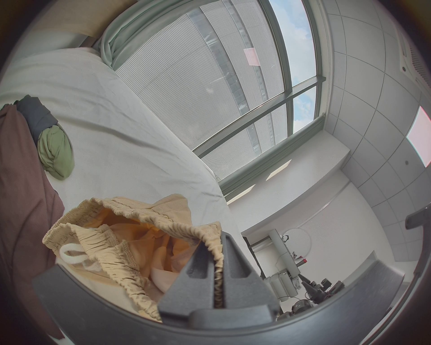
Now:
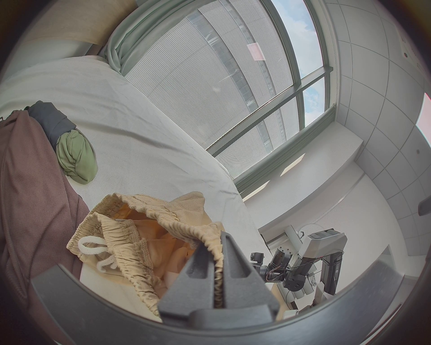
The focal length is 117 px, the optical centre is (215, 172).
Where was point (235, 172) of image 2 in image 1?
[221, 174]
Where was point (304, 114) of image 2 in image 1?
[293, 122]
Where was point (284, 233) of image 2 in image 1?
[267, 237]
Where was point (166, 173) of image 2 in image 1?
[144, 173]
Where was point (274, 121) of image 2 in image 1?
[265, 125]
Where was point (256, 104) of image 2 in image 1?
[248, 108]
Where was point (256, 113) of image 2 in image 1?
[247, 117]
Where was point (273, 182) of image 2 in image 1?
[259, 186]
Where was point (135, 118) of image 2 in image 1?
[118, 115]
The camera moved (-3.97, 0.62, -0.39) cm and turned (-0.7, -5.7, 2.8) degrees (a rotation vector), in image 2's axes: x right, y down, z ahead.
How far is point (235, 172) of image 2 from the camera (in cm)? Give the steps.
In image 1: (221, 174)
Lens distortion: small
Corrected for the turn = (221, 174) rotated by (0.7, 5.7, -2.8) degrees = (233, 172)
Parallax in x = 233 - 235 = -2 px, too small to triangulate
Depth by eye ≈ 195.4 cm
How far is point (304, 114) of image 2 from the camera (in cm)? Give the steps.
In image 1: (293, 122)
Lens distortion: too large to triangulate
Depth by eye ≈ 159.9 cm
